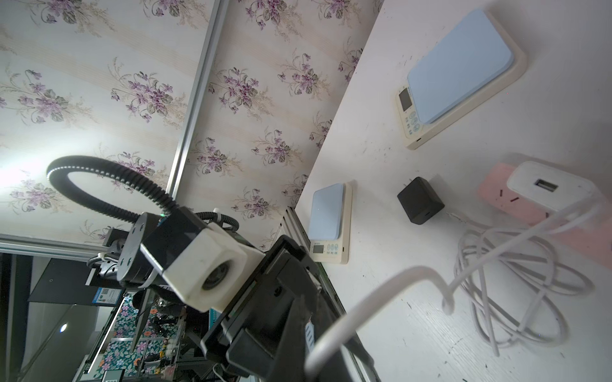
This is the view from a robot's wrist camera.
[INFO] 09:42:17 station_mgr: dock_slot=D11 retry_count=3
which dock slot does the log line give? The dock slot is D11.
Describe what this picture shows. A tilted view of a white table with two blue-topped scale-like devices, a black cube-shaped plug, a pink power strip and a coiled white cable, with a robot arm at left and floral wallpaper behind.
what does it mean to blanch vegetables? Boil briefly, then chill in ice water.
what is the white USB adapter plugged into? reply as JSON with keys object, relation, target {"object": "white USB adapter", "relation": "on", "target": "pink power strip"}
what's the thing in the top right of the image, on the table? It's a small scale-like device with a light blue top and a cream base.
I'm checking: the surface at column 345, row 124 further than 33 cm from the camera? yes
